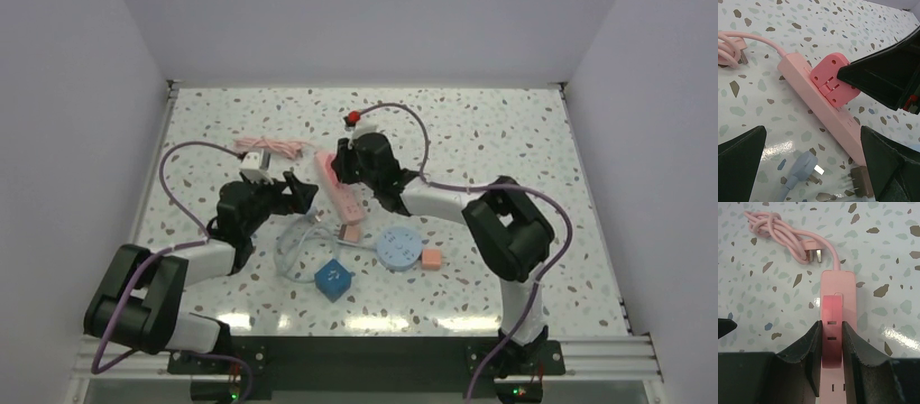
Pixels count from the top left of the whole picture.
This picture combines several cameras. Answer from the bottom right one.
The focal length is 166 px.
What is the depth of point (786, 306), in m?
0.272
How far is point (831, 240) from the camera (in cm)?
27.5
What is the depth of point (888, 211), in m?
0.257
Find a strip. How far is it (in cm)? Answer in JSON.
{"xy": [838, 286], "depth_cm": 20.1}
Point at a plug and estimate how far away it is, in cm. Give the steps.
Position in the image: (812, 245)
Endpoints: (810, 261), (813, 238)
Size in pixels = √((813 - 810)² + (261 - 238)²) = 23 px
Physical size ≈ 3.7 cm
Depth = focal length · physical size / size in pixels = 166 · 3.7 / 23 = 26.7 cm
